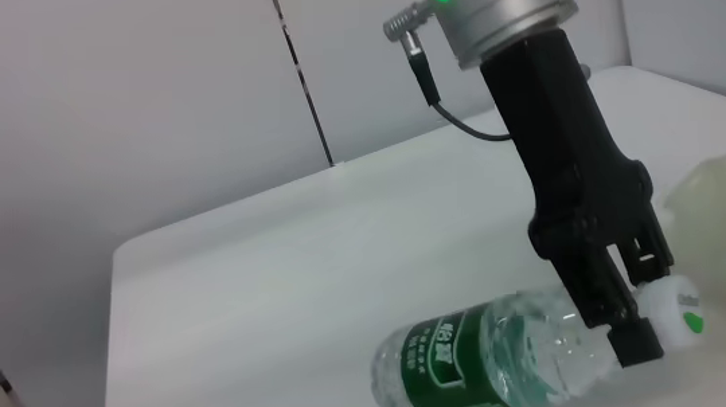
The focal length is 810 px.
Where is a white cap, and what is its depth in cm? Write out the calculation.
Pixel: (672, 310)
Edge pixels: (661, 278), (684, 347)
Size in pixels = √((684 - 661)² + (347 - 278)²) = 73 px
Physical size ≈ 3.2 cm
Depth = focal length × physical size / size in pixels = 810 × 3.2 / 73 = 35.5 cm
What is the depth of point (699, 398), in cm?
43.3
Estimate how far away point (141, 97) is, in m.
0.80
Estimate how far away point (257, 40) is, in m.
0.82
